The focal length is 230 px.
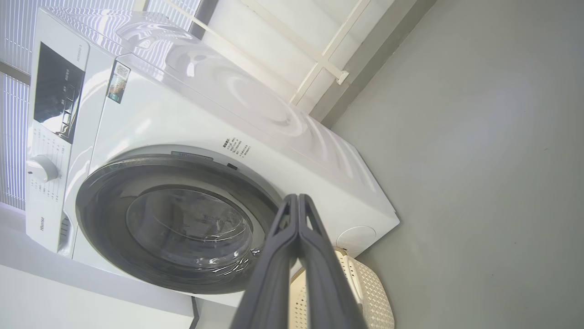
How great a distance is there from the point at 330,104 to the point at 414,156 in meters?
0.68

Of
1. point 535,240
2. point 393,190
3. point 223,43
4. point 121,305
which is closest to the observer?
point 535,240

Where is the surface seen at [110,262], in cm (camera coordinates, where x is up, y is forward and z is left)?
(-20.3, 55.8, 46.0)

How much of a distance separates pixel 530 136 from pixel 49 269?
7.916ft

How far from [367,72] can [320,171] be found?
0.86 metres

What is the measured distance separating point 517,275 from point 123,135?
2.428 feet

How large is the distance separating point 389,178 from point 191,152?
0.60 metres

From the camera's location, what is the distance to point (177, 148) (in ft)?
1.37

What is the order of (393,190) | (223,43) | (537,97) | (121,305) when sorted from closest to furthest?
(537,97)
(393,190)
(223,43)
(121,305)

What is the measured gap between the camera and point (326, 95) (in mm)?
1330

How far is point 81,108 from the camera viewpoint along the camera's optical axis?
0.38 meters

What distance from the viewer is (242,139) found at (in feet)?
1.41

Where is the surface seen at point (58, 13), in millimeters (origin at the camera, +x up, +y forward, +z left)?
(260, 318, 357)

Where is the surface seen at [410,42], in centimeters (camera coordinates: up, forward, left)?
(63.4, 99.7, -54.3)

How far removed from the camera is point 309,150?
0.58m

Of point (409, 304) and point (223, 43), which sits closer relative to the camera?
point (409, 304)

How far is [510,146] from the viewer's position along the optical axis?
0.47 metres

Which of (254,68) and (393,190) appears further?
(254,68)

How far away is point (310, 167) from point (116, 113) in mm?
376

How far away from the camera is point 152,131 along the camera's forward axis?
0.41m

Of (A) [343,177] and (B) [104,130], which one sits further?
(A) [343,177]

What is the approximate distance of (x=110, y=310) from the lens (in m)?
1.50

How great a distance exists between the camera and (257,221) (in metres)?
0.50
